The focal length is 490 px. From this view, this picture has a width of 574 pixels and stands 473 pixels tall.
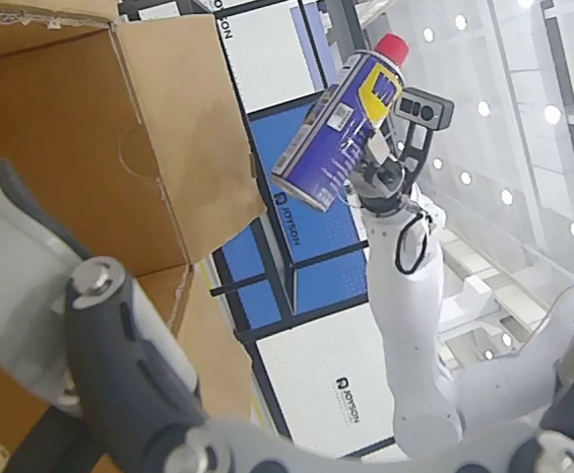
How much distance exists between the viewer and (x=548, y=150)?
617.3 cm

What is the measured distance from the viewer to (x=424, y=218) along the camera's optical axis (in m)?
0.60

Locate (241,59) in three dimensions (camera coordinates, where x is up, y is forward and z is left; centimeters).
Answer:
(108.3, 295.2, 29.4)

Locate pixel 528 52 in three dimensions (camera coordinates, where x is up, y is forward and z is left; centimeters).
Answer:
(240.9, 578.4, -319.8)

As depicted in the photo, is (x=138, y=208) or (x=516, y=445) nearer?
(x=516, y=445)

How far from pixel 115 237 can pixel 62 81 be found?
0.468 feet

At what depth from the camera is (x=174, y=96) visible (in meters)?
0.46

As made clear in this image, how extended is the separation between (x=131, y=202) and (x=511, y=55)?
22.707ft

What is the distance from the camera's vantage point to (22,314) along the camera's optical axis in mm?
100

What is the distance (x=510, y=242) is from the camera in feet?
23.87

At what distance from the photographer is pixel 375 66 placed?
1.487ft

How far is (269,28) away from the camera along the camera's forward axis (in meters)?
2.88

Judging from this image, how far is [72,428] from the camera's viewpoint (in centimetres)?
9.9

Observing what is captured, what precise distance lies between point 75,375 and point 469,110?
7.93m

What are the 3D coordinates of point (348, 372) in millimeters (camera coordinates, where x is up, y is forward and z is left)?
(-909, 3474, -426)

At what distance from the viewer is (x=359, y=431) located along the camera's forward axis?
3586 millimetres

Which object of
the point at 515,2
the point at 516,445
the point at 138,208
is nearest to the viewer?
the point at 516,445

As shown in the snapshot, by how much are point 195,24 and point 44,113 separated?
157 millimetres

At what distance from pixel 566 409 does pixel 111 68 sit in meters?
0.43

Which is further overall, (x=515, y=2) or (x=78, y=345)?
(x=515, y=2)

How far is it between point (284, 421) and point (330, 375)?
0.45 meters

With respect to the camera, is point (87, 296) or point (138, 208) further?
point (138, 208)

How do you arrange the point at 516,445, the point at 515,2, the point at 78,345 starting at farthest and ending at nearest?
the point at 515,2 > the point at 78,345 > the point at 516,445
